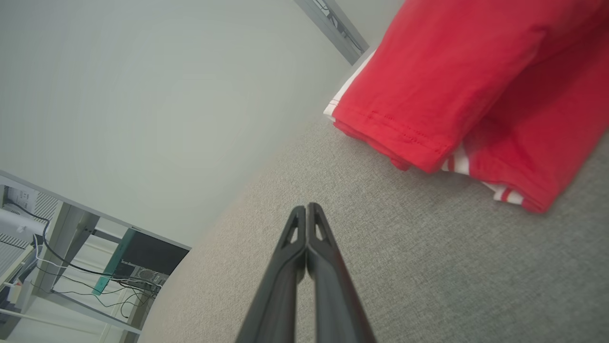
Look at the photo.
[request] Pixel (190, 105) — depth in cm? No need to be exact. Leave out the unit.
[reply] 67
[request] Pixel (477, 21) — depth in cm? No need to be exact. Leave out the unit.
[reply] 13
[request] Pixel (447, 189) — depth in cm? No need to be exact. Leave out the unit.
[reply] 16
[request] Pixel (126, 206) — depth in cm? No need to be exact. Leave out the unit.
[reply] 80
[request] Pixel (444, 240) — depth in cm? No need to be exact. Leave out the unit.
[reply] 15
